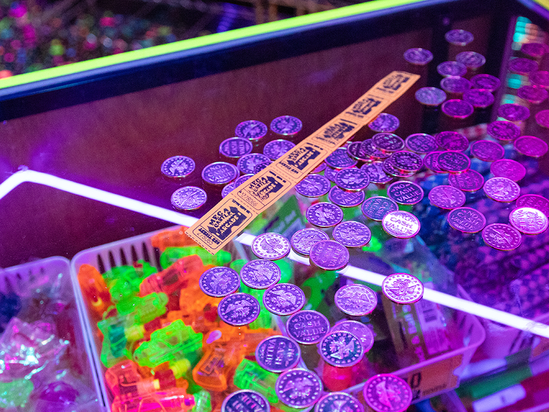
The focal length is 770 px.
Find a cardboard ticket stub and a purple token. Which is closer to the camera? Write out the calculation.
Cardboard ticket stub: at (294, 166), depth ≈ 52.9 cm
Purple token: at (298, 388), depth ≈ 42.1 cm
Comparison: 42.1 < 52.9
Closer to the camera: purple token
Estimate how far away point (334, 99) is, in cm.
57.9
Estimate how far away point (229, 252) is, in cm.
48.6
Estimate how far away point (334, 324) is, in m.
0.448
